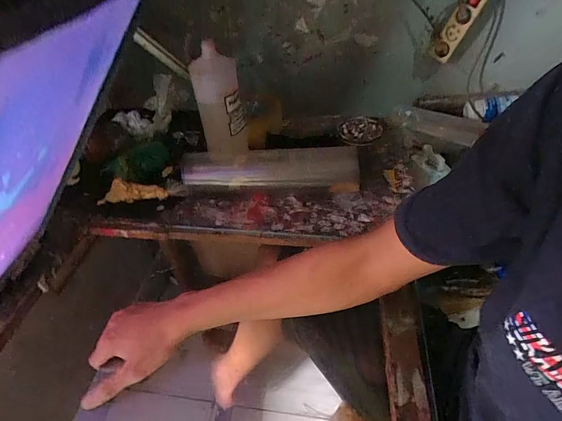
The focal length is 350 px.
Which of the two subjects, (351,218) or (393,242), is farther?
(351,218)

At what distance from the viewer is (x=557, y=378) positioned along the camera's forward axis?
0.255 metres

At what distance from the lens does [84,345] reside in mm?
763

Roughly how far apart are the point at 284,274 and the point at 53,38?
310 mm

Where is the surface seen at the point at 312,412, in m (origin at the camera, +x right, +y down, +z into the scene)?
(0.085, 0.551, 0.941)

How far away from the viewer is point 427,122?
2.921 ft

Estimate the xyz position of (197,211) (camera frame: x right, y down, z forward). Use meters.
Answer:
(-0.148, 0.002, 0.614)

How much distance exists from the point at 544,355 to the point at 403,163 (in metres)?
0.466

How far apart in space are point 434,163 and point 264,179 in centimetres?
43.8

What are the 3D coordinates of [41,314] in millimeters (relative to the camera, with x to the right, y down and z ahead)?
(-490, 212, 705)

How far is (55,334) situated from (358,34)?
102.4cm

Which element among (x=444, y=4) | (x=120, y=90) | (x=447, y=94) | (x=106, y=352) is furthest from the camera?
(x=447, y=94)

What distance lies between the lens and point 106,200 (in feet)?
2.081

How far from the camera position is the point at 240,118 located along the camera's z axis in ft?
2.136

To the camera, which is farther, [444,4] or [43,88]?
[444,4]

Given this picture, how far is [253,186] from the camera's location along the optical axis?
24.42 inches

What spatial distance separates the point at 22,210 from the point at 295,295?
309 millimetres

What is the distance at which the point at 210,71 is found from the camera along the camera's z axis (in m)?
0.647

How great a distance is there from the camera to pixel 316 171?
62.0 cm

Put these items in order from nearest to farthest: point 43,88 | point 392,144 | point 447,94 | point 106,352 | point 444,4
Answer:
point 43,88, point 106,352, point 392,144, point 444,4, point 447,94

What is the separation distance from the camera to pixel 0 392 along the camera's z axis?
67.0cm

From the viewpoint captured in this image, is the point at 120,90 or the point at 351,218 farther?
the point at 120,90

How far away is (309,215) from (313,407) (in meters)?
0.637
